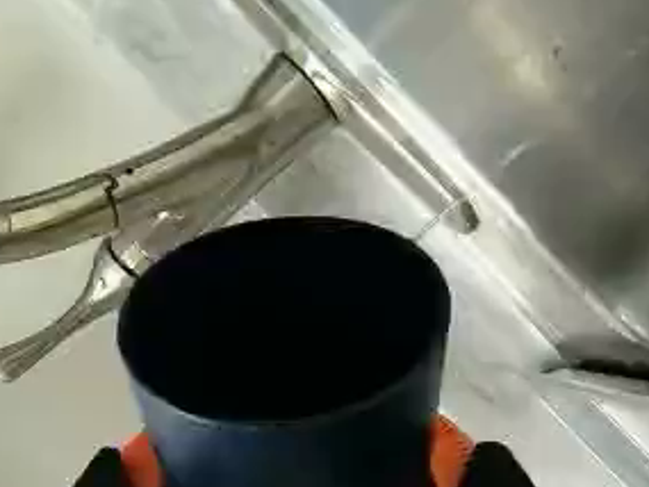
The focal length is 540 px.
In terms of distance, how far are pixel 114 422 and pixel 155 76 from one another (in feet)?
0.93

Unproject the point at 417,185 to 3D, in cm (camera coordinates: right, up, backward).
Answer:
(5.5, 3.3, -34.0)

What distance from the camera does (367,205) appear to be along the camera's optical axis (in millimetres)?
420

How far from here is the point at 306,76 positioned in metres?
0.33

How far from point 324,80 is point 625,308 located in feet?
0.65

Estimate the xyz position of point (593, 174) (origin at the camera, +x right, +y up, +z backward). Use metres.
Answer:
(0.132, 0.033, -0.285)

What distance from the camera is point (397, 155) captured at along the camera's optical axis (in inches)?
13.12

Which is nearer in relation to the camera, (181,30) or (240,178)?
(240,178)

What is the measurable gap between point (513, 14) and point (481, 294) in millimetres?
182

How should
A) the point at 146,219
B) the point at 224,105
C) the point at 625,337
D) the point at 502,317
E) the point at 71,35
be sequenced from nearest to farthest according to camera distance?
the point at 625,337, the point at 146,219, the point at 502,317, the point at 224,105, the point at 71,35

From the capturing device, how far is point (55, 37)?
482 mm

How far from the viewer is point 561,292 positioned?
306 mm

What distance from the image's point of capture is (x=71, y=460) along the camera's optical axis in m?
0.43

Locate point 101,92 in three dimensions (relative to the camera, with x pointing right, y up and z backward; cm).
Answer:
(-18.9, 12.6, -47.4)

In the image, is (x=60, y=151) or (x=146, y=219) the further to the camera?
(x=60, y=151)

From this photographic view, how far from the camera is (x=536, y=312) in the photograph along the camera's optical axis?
36.2 cm

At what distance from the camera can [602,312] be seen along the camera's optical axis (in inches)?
11.14

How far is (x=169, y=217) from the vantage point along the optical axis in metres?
0.32

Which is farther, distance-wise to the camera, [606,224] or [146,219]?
[146,219]

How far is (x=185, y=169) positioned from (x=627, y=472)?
363mm

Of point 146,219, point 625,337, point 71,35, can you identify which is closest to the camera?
point 625,337

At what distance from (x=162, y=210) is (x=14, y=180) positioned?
24.1cm

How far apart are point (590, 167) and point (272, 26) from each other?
7.62 inches
